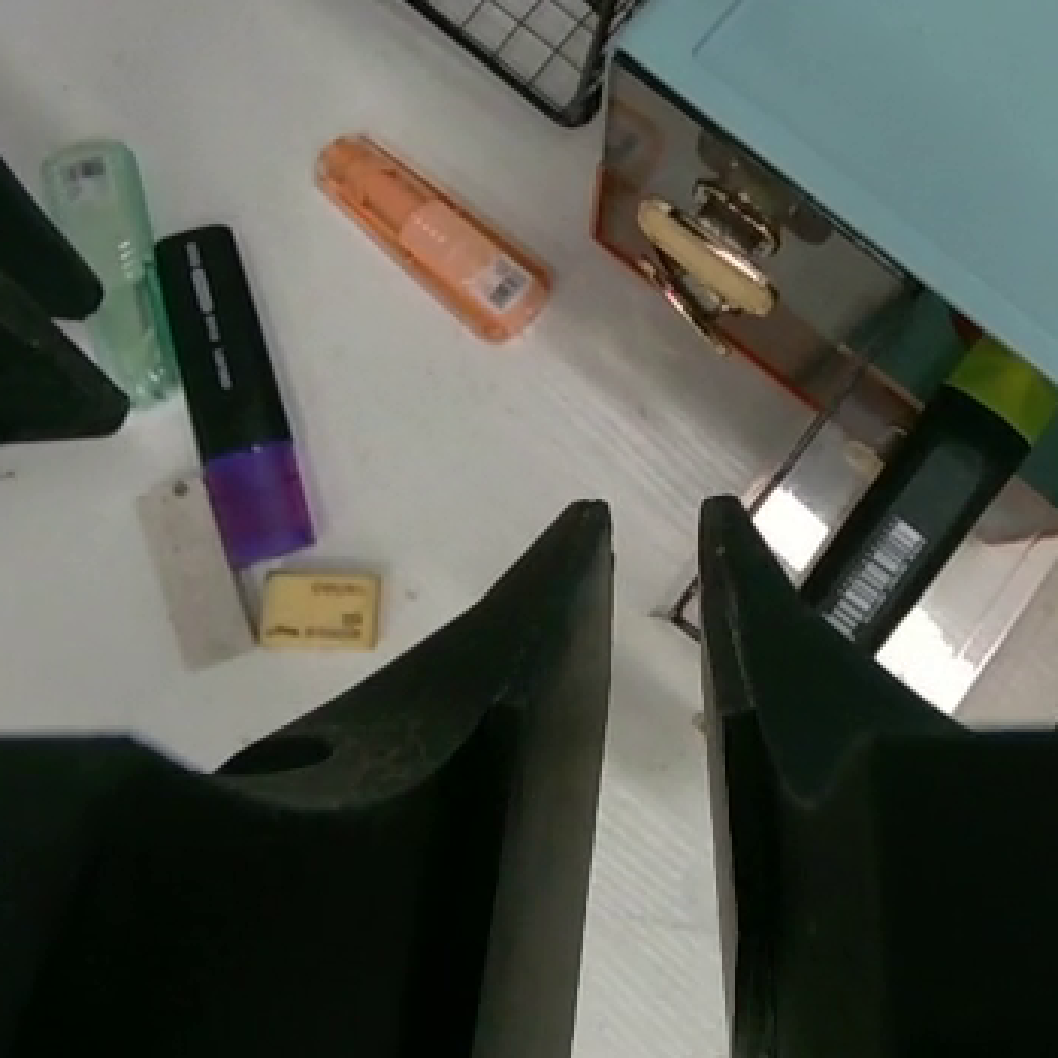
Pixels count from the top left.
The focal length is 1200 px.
What depth does the camera see the small yellow block near (312, 612) at (inches)? -> approximately 13.8 in
how wide the small yellow block near (312, 612) is (inches)? -> approximately 0.8 in
What does the small yellow block near (312, 612) measure lengthwise (inches)? -> approximately 1.3 in
